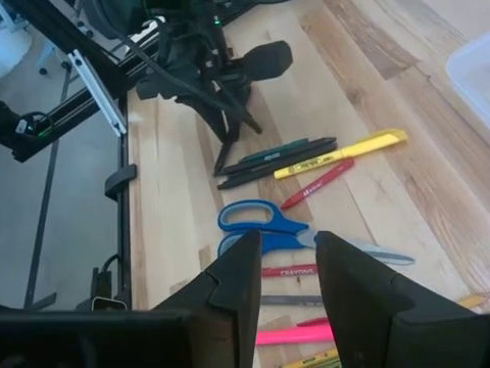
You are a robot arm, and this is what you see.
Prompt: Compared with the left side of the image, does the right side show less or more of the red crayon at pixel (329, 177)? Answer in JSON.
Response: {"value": "more"}

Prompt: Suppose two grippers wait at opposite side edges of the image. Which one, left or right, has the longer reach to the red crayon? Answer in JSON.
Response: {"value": "left"}

